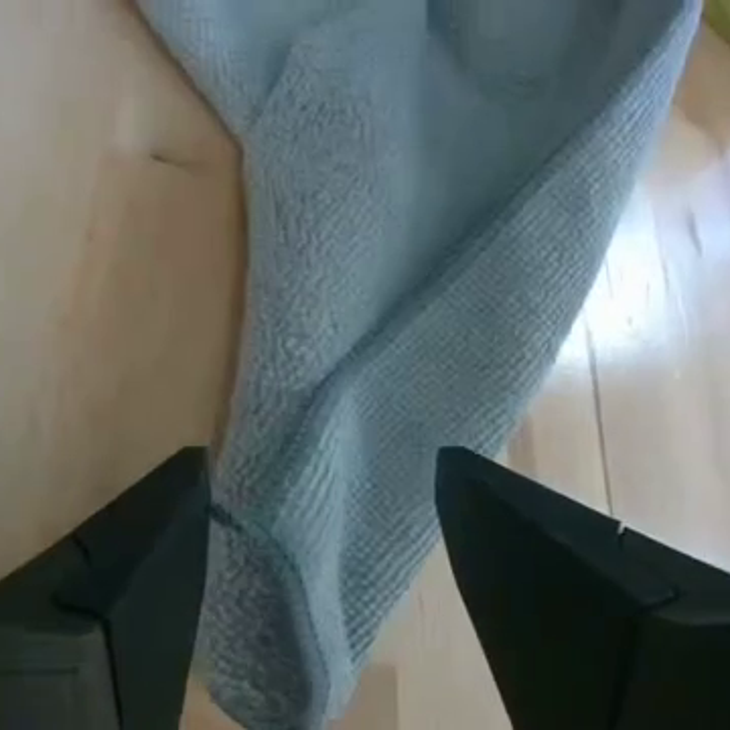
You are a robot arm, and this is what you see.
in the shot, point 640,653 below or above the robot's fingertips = Below
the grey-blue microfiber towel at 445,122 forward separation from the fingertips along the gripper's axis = 121 mm
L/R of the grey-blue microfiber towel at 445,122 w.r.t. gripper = Right
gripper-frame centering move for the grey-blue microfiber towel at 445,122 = Right: 41 mm, up: 55 mm
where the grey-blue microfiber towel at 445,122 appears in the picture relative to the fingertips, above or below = Above
